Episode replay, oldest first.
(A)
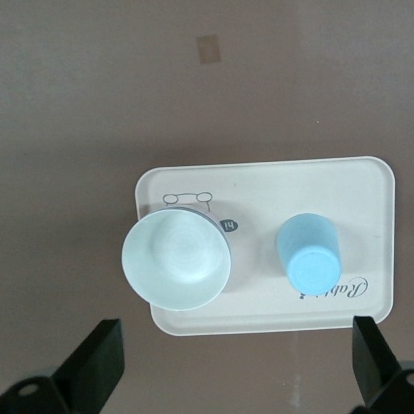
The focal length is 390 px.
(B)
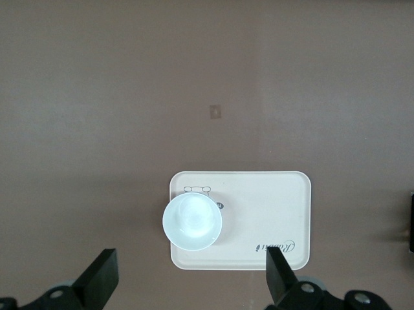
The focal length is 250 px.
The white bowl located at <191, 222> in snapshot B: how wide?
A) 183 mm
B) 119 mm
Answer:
B
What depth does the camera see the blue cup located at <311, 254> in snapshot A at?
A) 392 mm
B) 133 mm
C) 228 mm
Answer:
A
